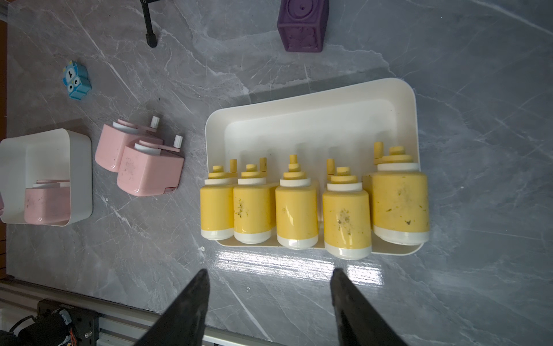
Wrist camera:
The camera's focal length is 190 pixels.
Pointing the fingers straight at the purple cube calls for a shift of 3.9 cm right and 13.9 cm up.
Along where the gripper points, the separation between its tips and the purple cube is 22.8 cm.
